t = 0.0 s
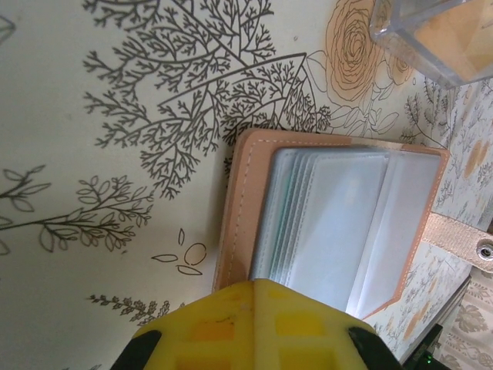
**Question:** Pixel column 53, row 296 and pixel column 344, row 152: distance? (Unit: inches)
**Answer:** 3.6 inches

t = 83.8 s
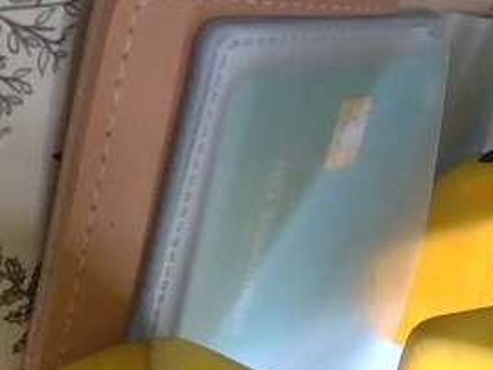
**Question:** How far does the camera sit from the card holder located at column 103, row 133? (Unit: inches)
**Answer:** 3.0 inches

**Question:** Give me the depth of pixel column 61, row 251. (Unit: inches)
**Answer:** 3.1 inches

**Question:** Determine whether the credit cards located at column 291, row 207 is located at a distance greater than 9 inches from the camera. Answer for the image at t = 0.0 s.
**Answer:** no

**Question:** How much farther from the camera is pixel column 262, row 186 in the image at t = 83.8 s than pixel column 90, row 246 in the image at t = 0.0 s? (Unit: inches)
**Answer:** 1.2 inches

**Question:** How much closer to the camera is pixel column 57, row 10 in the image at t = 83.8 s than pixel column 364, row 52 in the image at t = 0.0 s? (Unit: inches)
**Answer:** 1.7 inches

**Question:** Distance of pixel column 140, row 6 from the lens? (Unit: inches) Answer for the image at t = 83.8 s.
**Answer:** 2.8 inches

